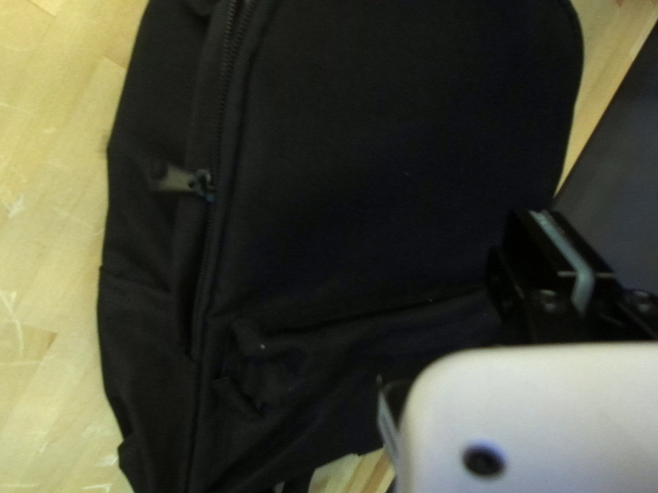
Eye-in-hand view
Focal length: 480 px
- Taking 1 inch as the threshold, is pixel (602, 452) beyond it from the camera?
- yes
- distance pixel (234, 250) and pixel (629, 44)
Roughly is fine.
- Going straight from pixel (234, 250) to pixel (629, 44) covers 21 inches.
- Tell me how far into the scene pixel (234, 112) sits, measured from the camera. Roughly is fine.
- In this image, the depth of pixel (234, 112) is roughly 9 inches.
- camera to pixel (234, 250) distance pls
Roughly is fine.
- Judging by eye, pixel (234, 250) is 10 inches from the camera.
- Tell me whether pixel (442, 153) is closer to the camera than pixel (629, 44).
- yes
